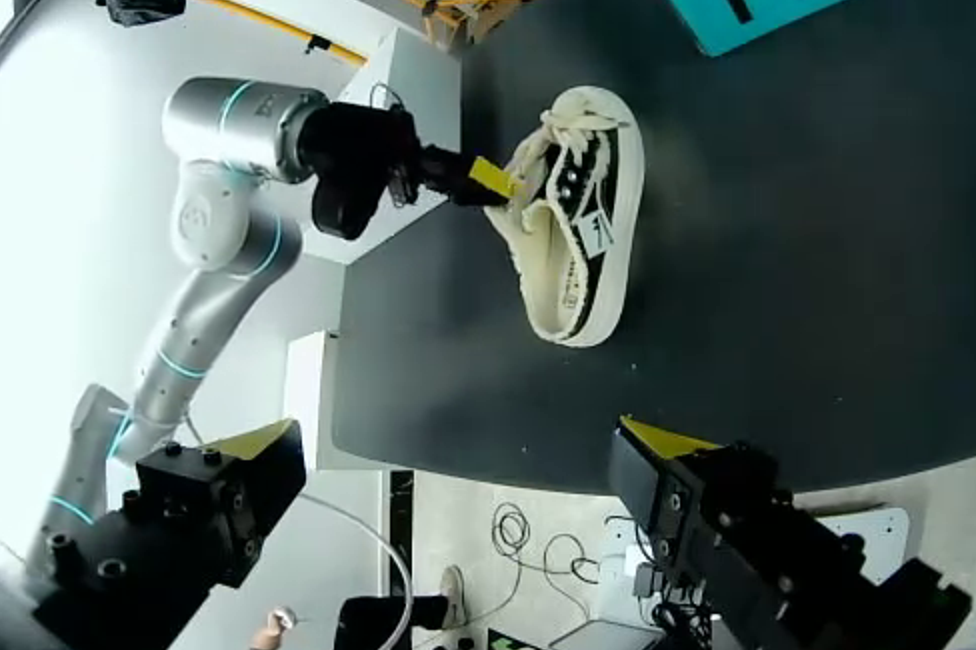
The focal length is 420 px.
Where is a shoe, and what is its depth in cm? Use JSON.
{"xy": [567, 225], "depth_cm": 31.6}
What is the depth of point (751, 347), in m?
0.25
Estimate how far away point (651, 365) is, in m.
0.32
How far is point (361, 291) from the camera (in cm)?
78.6
